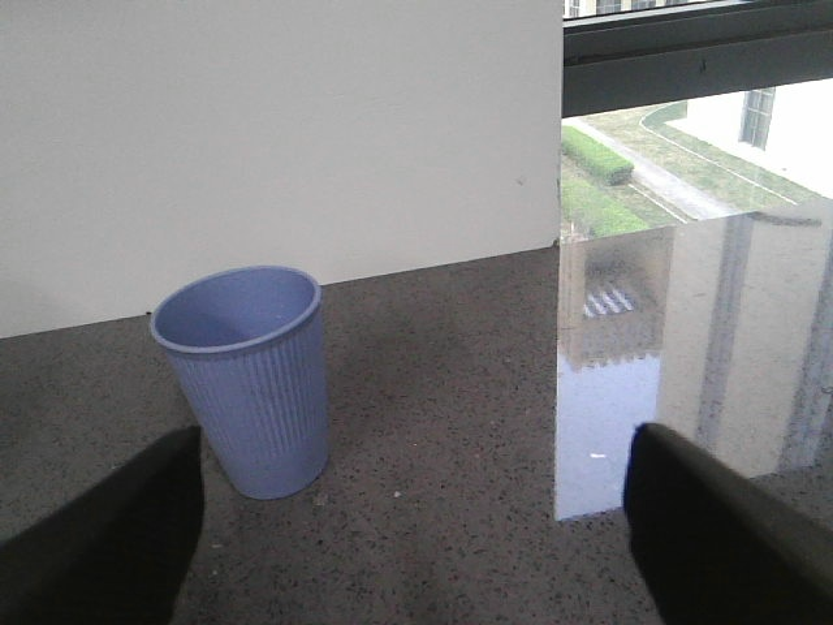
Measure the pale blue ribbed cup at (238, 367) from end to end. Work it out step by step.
Physical span ≈ 11.9 cm
Endpoints: (234, 270), (245, 494)
Apparent span = √((245 − 234)² + (494 − 270)²) = 224 px
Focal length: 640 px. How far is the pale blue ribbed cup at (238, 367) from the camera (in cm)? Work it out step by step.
Distance from the camera = focal length × physical span ÷ apparent span = 640 × 11.9 ÷ 224 = 34.0 cm
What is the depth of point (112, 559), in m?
0.081
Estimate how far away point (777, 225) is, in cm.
57.4
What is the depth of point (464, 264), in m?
0.559
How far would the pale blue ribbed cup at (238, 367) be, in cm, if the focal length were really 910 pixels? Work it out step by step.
Distance from the camera = focal length × physical span ÷ apparent span = 910 × 11.9 ÷ 224 = 48.3 cm
